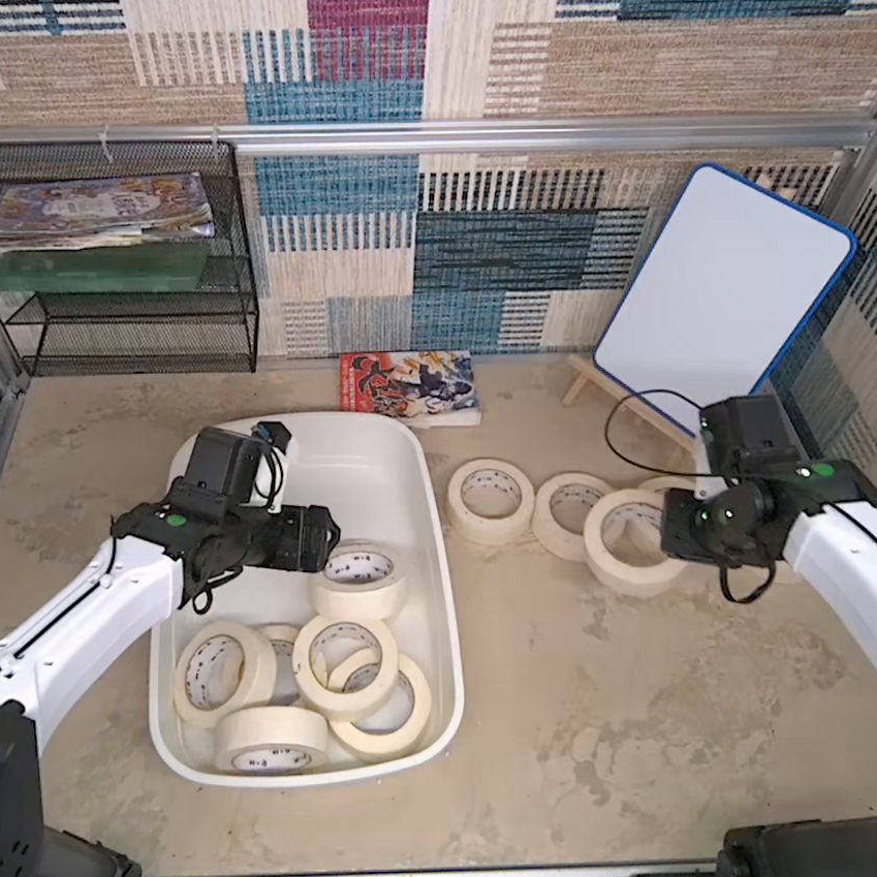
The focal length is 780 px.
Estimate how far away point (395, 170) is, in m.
1.032
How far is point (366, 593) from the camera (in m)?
0.861
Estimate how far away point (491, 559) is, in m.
1.019
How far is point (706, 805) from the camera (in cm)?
82.7
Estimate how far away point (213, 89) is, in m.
0.931
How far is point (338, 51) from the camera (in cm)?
90.2
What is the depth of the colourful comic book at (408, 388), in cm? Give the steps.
Edges: (338, 388), (478, 388)
Physical span ≈ 21.1 cm
Span in pixels = 478 - 338 = 140 px
Depth = focal length · physical span / span in pixels = 780 · 21.1 / 140 = 117.6 cm
